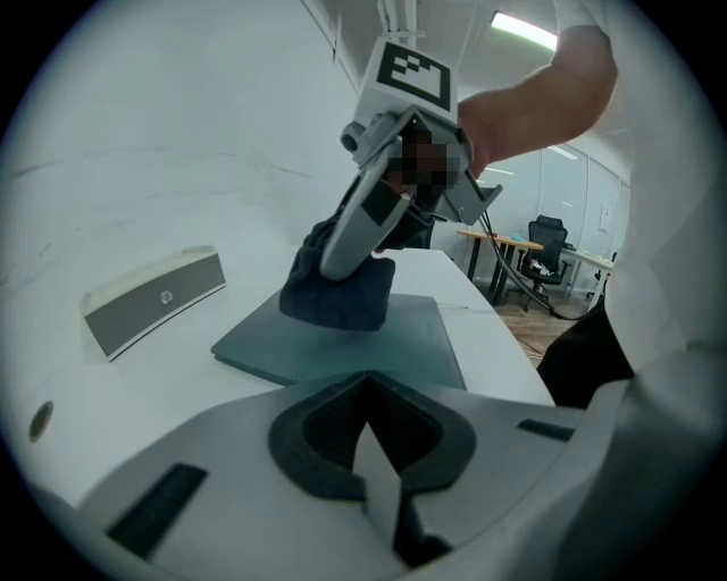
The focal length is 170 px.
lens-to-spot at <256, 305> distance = 0.21 m
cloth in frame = true
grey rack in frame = false
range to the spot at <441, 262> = 0.38 m
